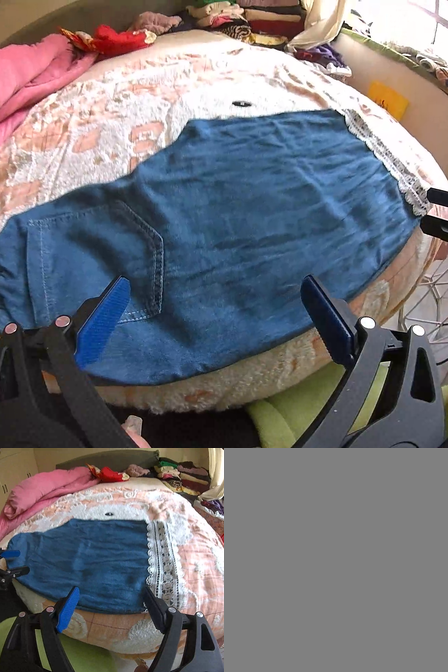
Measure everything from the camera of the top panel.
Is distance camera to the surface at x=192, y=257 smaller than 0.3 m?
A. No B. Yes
B
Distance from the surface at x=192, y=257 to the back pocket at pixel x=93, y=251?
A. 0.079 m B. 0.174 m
A
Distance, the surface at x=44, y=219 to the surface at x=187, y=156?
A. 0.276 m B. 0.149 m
B
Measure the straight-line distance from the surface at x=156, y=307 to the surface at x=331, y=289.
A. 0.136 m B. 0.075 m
A
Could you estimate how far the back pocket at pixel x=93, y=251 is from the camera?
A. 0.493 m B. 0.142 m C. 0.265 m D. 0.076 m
B
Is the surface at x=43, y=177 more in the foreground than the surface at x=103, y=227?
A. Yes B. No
B
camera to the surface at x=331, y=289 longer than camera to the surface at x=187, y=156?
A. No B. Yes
A
